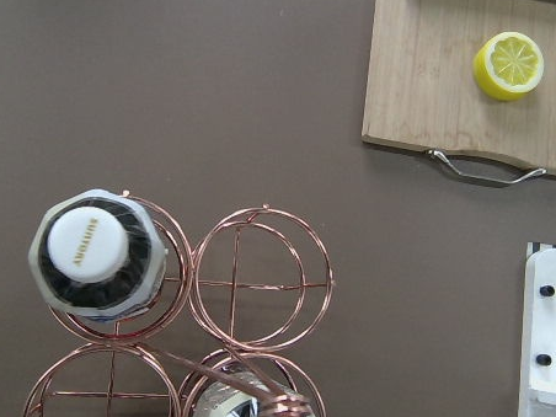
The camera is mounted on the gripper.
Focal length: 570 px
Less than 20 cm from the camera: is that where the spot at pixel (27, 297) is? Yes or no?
no
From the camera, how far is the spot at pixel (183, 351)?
47.1 cm
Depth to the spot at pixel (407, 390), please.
49.6 cm
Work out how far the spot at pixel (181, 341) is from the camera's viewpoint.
47.2 cm
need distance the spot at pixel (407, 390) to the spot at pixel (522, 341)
11.4 cm
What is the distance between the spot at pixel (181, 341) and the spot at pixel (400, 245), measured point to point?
20.9 cm
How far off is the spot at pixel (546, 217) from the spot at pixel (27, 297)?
46.5 cm
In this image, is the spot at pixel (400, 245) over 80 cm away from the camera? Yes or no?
no
